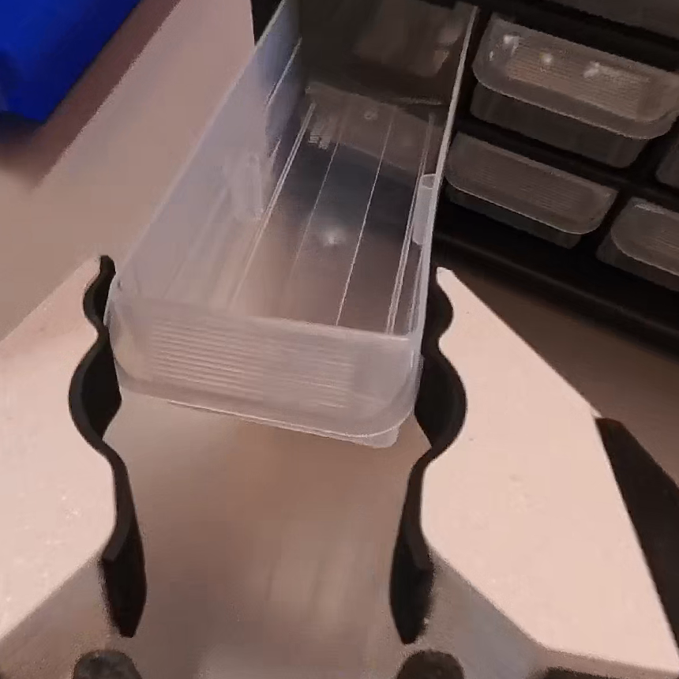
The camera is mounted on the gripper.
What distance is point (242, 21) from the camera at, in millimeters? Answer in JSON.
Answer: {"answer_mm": 326}
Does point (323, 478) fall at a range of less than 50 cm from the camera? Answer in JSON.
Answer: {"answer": true}
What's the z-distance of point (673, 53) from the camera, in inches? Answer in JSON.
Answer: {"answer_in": 6.7}
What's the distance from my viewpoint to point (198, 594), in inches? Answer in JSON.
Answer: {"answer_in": 8.4}
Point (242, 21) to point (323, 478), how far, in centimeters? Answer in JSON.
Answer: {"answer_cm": 24.2}
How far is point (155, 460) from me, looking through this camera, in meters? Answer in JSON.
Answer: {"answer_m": 0.230}
